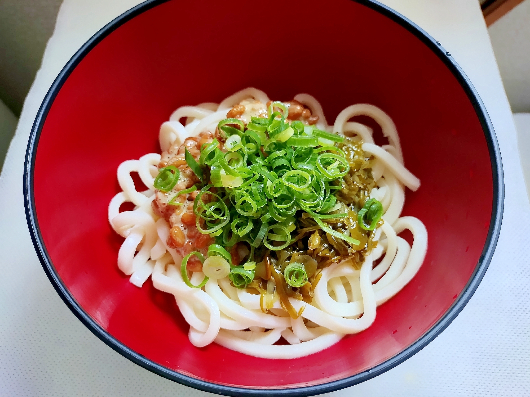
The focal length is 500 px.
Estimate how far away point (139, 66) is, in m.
0.231
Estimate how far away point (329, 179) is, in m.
0.212
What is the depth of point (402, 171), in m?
0.232
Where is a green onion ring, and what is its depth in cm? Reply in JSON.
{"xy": [185, 270], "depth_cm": 20.7}
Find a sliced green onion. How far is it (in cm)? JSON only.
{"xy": [333, 231], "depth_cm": 20.5}
